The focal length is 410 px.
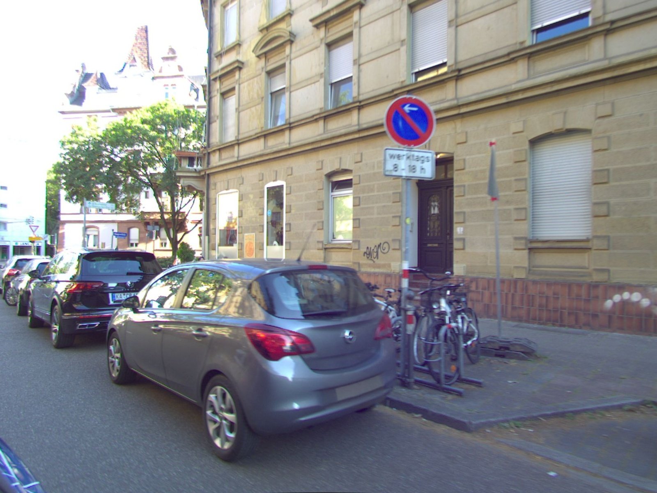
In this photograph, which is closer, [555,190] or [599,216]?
[599,216]

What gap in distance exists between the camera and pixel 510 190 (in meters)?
8.57

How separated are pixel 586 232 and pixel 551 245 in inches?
24.5

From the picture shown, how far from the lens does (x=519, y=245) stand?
8384mm

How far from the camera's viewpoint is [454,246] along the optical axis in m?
10.5

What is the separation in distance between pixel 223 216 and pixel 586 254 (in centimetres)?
1235

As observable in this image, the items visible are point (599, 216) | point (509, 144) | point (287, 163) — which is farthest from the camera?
point (287, 163)

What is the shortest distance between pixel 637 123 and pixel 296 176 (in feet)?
28.3

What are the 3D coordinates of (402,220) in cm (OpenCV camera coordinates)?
(186, -64, 1038)

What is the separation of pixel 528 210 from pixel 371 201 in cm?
395

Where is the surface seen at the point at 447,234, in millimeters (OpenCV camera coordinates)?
(3067, -305, 10641)

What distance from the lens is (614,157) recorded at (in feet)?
24.1

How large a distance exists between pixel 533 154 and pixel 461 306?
4.90 metres

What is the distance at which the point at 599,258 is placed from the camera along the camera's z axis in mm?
7496

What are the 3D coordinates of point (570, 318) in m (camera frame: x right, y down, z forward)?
(4.47, 1.29, 7.64)

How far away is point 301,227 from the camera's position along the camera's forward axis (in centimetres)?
1283

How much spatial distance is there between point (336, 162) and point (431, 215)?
10.0ft

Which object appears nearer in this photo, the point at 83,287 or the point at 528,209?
the point at 83,287

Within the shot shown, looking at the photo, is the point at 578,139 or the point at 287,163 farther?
the point at 287,163

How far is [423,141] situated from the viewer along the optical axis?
463 cm

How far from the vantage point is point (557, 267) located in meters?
8.03

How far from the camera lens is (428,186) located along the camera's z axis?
10938mm

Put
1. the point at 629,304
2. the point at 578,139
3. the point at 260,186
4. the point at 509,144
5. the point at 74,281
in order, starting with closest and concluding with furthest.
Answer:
the point at 74,281 < the point at 629,304 < the point at 578,139 < the point at 509,144 < the point at 260,186
